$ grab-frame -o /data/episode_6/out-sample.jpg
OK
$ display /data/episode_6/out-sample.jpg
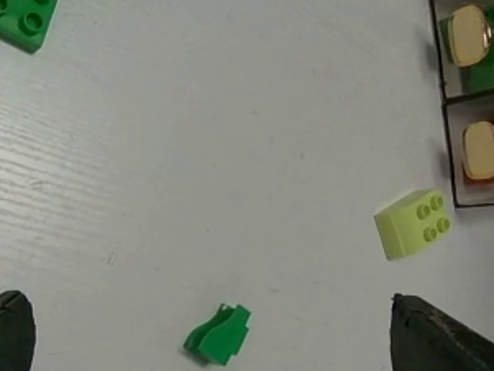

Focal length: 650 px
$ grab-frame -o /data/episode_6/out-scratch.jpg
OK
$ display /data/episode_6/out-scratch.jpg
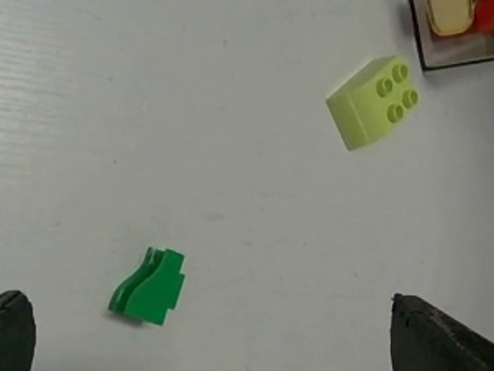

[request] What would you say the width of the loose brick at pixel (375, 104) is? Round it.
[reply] Roughly 4 centimetres
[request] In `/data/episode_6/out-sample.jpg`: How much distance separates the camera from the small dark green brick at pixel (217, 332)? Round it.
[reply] Roughly 33 centimetres
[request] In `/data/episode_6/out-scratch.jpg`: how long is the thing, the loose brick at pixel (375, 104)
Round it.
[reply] Roughly 5 centimetres
